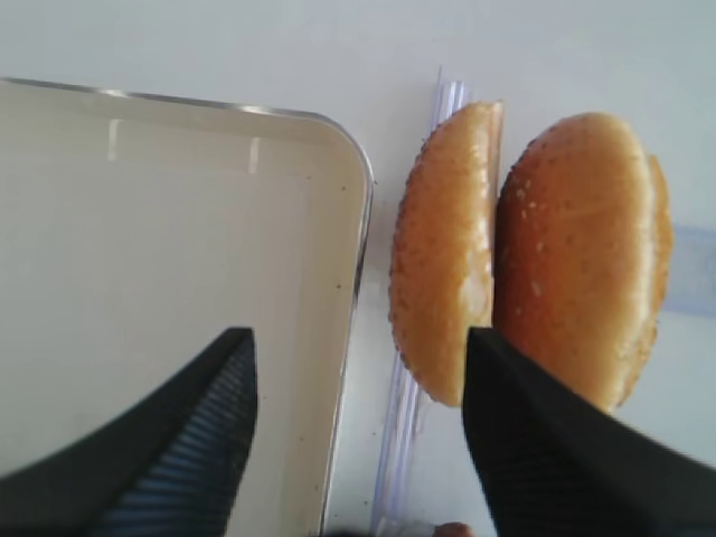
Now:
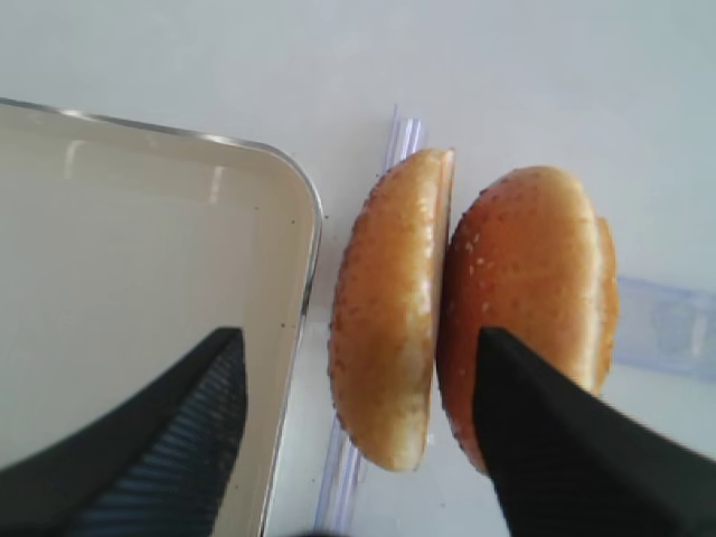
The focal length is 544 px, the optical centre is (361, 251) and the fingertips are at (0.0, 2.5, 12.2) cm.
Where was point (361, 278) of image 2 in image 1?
[420, 222]
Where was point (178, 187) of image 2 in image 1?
[228, 159]
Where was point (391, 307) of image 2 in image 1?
[450, 246]
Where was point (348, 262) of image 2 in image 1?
[405, 210]
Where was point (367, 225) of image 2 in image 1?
[422, 174]
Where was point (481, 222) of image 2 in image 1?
[532, 168]
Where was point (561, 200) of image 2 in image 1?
[610, 140]
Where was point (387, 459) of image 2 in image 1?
[451, 390]
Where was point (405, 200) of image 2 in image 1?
[458, 148]
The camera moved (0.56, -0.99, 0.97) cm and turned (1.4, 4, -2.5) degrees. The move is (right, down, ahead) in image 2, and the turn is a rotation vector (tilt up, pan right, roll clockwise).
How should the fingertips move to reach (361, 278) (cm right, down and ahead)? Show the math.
Same point in image 1: (420, 222)
Lens distortion: small
Corrected for the turn = (420, 222) rotated by (-1.4, -4, 2.5) degrees = (383, 237)
Parallax in y = 237 - 278 = -41 px
Pixels from centre = 237 - 251 = -14 px
Depth = (focal length * move down - pixels from centre * move ahead) / parallax = (544 * (-0.99) - (-14) * 0.97) / (-41) = (-538.56 - (-13.58)) / (-41) = -524.98 / (-41) = 12.8 cm
Right of the camera = (x - centre x) * depth / focal length = (361 - 361) * 12.8 / 544 = 0.0 cm
Down from the camera = (y - centre y) * depth / focal length = (278 - 251) * 12.8 / 544 = 0.6 cm
Offset = (right, down, depth) - fingertips = (0.0, 0.6, 12.8) - (0.0, 2.5, 12.2) = (0.0, -1.9, 0.6) cm
Between the fingers? maybe
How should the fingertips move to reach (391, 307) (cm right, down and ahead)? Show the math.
Same point in image 1: (450, 246)
Lens distortion: small
Corrected for the turn = (450, 246) rotated by (-1.4, -4, 2.5) degrees = (411, 262)
Parallax in y = 262 - 307 = -45 px
Pixels from centre = 262 - 251 = 11 px
Depth = (focal length * move down - pixels from centre * move ahead) / parallax = (544 * (-0.99) - 11 * 0.97) / (-45) = (-538.56 - 10.67) / (-45) = -549.23 / (-45) = 12.2 cm
Right of the camera = (x - centre x) * depth / focal length = (391 - 361) * 12.2 / 544 = 0.7 cm
Down from the camera = (y - centre y) * depth / focal length = (307 - 251) * 12.2 / 544 = 1.3 cm
Offset = (right, down, depth) - fingertips = (0.7, 1.3, 12.2) - (0.0, 2.5, 12.2) = (0.7, -1.2, 0.0) cm
Between the fingers? maybe
